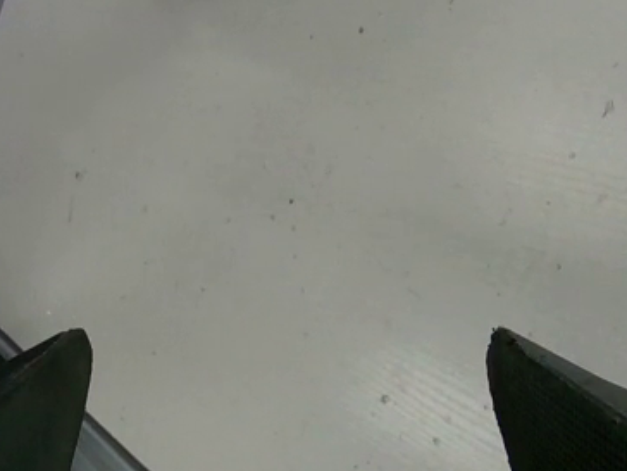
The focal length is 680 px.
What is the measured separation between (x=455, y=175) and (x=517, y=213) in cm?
3.7

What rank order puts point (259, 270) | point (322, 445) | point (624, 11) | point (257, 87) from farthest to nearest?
point (257, 87) > point (259, 270) > point (322, 445) > point (624, 11)

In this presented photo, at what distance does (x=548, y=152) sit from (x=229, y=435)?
22.6 centimetres

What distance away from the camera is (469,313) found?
0.30 m

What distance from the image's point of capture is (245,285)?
1.290 ft

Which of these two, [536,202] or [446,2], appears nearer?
[536,202]

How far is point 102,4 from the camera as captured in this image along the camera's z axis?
0.56 m

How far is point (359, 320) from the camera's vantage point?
33.8cm

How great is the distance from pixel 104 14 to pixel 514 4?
36.6 centimetres

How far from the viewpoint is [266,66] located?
417 mm

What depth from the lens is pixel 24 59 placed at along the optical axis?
2.101 feet

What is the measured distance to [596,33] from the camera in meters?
0.29

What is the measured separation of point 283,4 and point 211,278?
0.17 metres

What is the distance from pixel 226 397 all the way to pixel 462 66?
220mm

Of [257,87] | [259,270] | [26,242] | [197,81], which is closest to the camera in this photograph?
[259,270]

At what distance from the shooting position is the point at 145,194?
1.553 ft

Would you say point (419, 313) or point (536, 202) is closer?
point (536, 202)

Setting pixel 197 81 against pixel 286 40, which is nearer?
pixel 286 40

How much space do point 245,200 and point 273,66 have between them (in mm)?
84

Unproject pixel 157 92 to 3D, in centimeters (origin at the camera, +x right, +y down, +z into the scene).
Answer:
(-11.3, -10.3, 48.7)

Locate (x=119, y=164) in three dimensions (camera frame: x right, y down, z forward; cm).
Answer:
(-14.4, -5.2, 50.0)

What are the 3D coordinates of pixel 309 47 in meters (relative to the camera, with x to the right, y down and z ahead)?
(-0.003, -0.110, 0.397)

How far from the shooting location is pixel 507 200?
0.30m
